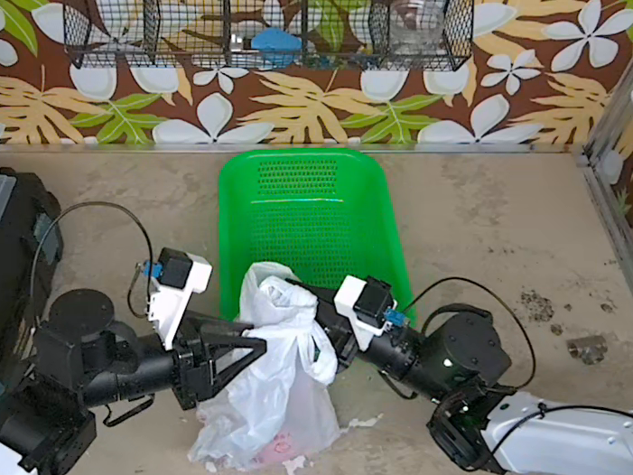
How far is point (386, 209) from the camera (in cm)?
103.0
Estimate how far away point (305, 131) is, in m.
1.258
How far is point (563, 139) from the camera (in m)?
1.269
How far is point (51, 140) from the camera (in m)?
1.264
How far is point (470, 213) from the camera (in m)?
1.145
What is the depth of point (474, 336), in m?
0.623
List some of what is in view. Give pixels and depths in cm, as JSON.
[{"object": "blue object in basket", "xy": [273, 44], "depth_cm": 96.4}]
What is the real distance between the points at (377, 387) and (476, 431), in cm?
30.4
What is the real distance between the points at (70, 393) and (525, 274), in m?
0.776
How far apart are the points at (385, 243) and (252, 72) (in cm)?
38.4
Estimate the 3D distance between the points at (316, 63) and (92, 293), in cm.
51.7
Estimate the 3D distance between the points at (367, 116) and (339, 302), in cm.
66.0
